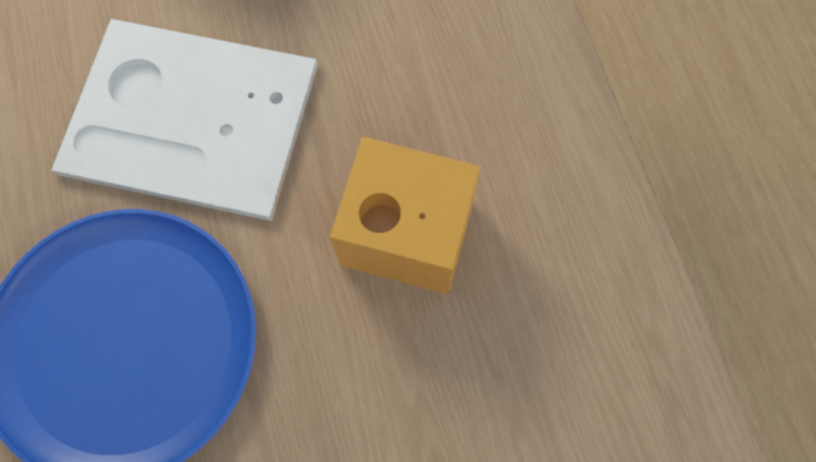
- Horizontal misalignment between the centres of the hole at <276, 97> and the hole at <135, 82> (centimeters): 10.3
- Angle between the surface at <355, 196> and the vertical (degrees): 90
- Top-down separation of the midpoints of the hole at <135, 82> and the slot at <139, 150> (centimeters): 5.4
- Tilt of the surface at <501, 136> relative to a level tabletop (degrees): 0
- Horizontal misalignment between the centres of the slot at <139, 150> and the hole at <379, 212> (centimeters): 18.4
